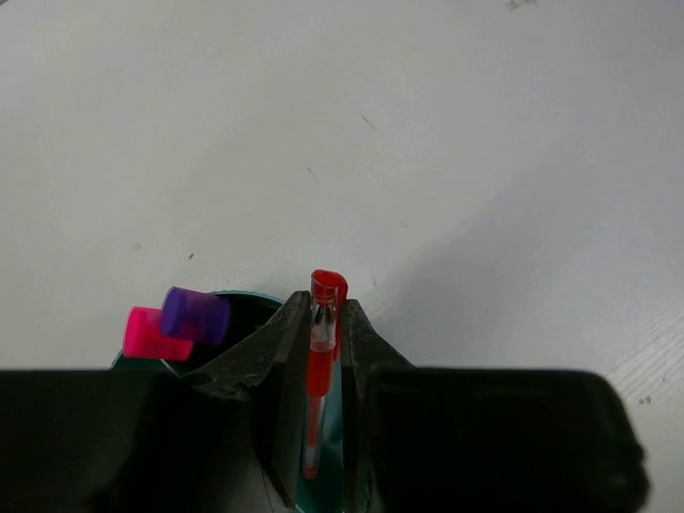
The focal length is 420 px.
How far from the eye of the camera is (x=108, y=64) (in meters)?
0.38

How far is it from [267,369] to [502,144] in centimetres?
31.7

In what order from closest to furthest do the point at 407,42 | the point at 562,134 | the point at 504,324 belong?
the point at 504,324 < the point at 562,134 < the point at 407,42

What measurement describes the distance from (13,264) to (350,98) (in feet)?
1.02

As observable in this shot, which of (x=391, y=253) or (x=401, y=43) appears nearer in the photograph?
(x=391, y=253)

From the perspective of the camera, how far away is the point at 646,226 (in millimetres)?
321

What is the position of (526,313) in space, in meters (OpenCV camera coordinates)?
(0.138, 0.040, 0.313)

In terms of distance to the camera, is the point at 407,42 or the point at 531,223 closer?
the point at 531,223

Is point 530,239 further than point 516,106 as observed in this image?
No

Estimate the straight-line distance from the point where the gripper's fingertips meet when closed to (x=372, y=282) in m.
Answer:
0.18

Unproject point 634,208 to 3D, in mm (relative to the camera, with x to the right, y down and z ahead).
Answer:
(228, -40, 324)

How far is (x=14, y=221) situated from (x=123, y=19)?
0.21 m

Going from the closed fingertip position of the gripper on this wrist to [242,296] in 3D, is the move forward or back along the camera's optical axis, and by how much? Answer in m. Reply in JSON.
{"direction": "forward", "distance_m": 0.082}

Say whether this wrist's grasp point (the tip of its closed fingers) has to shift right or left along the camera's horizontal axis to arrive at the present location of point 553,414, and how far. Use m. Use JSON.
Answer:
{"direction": "right", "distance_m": 0.022}

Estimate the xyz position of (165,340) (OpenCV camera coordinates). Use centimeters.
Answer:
(-9.1, 4.1, 21.6)

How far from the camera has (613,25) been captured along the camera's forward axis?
35.4 centimetres

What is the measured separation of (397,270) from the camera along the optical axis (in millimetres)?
325

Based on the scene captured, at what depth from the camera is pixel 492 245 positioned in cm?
32.4

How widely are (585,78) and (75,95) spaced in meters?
0.44

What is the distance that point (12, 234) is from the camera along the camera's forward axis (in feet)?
1.14

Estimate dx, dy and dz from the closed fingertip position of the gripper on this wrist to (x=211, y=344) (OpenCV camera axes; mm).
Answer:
(-64, 29, 76)

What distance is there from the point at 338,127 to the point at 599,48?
23.1 centimetres

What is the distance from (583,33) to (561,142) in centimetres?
10.3

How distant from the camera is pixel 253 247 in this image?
0.33m

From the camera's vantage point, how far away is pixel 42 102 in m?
0.37

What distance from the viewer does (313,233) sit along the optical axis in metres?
0.33

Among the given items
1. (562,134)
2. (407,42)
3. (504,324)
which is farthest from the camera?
(407,42)
